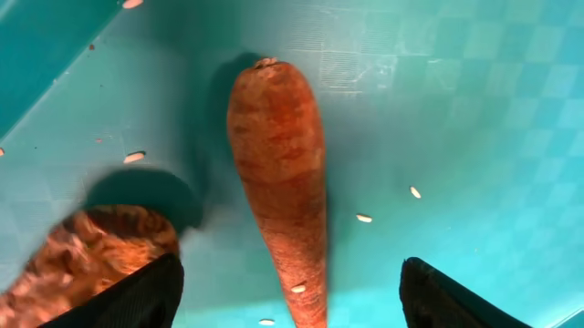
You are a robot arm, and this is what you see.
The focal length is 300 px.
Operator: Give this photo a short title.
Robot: Carrot-Like Stick Between Gripper Tips
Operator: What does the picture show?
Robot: An orange-brown carrot-like stick lies on a teal surface scattered with small pale grains, with a brown chunk at the lower left and dark gripper tips at the bottom edge.
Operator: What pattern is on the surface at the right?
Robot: A faint checkered pattern
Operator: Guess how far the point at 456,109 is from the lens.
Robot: about 11.1 cm
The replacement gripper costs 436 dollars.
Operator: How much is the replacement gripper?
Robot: It costs 436 dollars.
